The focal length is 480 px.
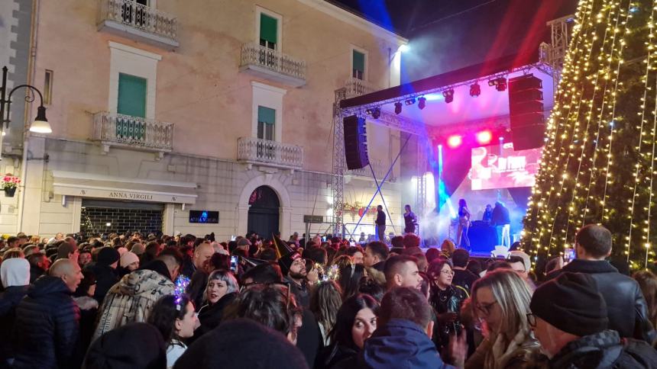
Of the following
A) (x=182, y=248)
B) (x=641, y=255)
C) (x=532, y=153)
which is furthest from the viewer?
(x=532, y=153)

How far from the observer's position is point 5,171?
12.5 meters

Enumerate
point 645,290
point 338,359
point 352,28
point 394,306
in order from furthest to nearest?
point 352,28
point 645,290
point 338,359
point 394,306

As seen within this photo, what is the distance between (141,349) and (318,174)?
17.6 metres

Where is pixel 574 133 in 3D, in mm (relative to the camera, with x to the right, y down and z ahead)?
(3302, -693, 6410)

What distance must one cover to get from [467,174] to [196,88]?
12403mm

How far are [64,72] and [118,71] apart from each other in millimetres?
1491

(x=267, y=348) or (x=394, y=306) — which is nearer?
(x=267, y=348)

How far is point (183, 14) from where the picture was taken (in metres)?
16.0

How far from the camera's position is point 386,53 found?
2298 centimetres

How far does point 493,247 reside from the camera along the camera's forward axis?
1602 centimetres

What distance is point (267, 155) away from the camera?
17.8 m

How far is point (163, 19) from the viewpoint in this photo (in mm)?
15109

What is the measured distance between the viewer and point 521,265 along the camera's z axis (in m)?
5.05

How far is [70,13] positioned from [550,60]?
512 inches

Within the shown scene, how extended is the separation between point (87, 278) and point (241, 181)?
12833 millimetres

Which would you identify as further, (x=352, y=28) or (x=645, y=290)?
(x=352, y=28)

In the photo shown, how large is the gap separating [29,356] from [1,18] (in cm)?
1286

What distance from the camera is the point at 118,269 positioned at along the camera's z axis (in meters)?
5.98

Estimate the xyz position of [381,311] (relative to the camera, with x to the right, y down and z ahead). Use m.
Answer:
(0.26, 0.62, 2.32)

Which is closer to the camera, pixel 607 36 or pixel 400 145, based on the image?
pixel 607 36

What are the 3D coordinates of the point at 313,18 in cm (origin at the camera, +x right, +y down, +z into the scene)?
(-62, -696, 1997)

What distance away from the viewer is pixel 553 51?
449 inches
